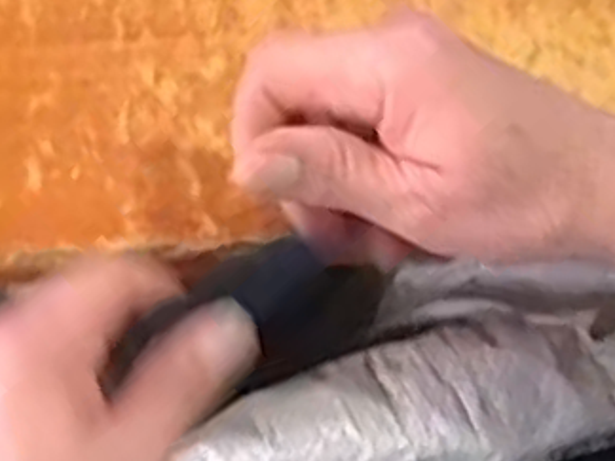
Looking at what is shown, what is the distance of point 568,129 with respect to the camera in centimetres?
33.0

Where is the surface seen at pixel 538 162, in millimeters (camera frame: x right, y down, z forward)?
(63, -19, 321)

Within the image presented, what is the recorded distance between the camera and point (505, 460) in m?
0.491

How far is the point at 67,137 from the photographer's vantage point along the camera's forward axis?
15.98 inches

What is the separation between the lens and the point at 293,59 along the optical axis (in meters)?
0.325

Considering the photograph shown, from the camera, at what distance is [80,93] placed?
412 mm

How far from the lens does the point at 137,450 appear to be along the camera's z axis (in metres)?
0.314

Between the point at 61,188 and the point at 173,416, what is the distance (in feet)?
0.382

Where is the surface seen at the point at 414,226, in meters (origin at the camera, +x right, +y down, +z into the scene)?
(0.030, -0.001, 0.329)

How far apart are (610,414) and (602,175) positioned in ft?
0.639

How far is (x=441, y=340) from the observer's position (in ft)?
1.645

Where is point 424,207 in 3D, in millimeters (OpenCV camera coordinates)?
(32, -7, 324)

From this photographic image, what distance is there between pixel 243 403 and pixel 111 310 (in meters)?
0.170

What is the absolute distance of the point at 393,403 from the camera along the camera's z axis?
1.596ft

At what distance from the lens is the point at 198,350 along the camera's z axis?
1.088ft
